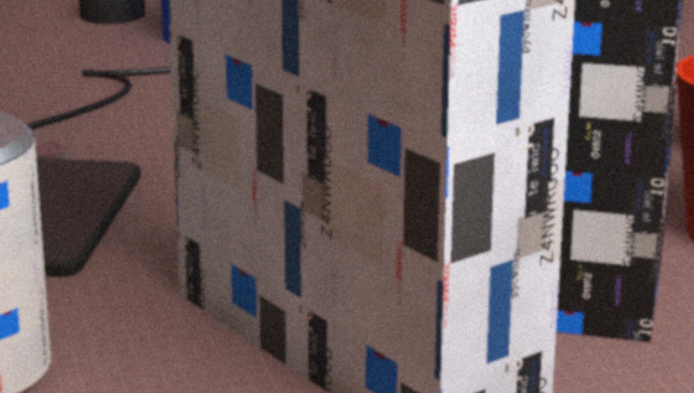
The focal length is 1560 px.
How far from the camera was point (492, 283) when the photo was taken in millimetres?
587

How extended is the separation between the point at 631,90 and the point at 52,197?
0.329 meters

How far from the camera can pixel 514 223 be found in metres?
0.584

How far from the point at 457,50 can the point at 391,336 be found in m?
0.125

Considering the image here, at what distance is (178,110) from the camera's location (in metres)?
0.698

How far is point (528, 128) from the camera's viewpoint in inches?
22.58

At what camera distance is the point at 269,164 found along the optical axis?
25.48 inches

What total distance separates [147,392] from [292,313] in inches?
2.72

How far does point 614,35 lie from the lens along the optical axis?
649mm

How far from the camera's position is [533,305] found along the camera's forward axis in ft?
1.985

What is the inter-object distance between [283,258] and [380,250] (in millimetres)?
70

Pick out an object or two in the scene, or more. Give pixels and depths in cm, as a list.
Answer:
- box (619, 120): 66.2 cm

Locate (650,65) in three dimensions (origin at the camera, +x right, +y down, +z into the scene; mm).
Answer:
(125, -54, 650)

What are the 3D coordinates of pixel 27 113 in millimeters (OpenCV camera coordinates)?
(-203, -53, 982)

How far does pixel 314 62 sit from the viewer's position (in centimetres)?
60.4
